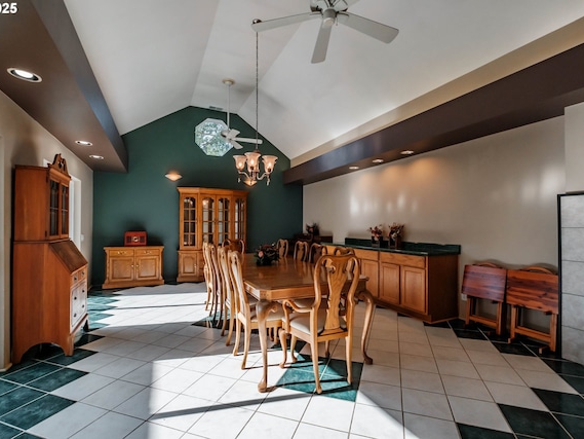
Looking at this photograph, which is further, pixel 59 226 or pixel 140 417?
pixel 59 226

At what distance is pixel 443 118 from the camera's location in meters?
3.63

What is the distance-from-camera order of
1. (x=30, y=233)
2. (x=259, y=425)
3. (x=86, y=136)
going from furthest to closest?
(x=86, y=136) → (x=30, y=233) → (x=259, y=425)

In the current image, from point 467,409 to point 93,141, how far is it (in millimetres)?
5118

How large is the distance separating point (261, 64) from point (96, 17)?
2.81m

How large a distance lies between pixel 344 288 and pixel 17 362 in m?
3.05

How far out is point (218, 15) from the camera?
3902 millimetres

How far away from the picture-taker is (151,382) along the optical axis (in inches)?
101

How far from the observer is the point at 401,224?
5125mm

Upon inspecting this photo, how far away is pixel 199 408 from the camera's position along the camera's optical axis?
219 centimetres

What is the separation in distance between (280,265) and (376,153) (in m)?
2.31

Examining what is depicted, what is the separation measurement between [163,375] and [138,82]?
13.1 feet

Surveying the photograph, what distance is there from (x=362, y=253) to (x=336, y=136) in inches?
94.3

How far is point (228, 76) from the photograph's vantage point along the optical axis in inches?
223

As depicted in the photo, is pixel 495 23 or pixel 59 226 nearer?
pixel 495 23

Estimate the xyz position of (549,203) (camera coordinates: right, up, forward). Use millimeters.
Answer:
(2739, 175, 3262)

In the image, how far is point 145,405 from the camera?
2233mm

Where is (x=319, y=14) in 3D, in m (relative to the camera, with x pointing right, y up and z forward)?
(0.21, 1.53, 2.34)

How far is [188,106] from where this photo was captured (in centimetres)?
728

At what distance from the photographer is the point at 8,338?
9.41 feet

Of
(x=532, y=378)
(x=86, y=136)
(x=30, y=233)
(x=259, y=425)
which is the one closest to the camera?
(x=259, y=425)

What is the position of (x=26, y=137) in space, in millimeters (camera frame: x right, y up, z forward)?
(-2750, 851, 3302)
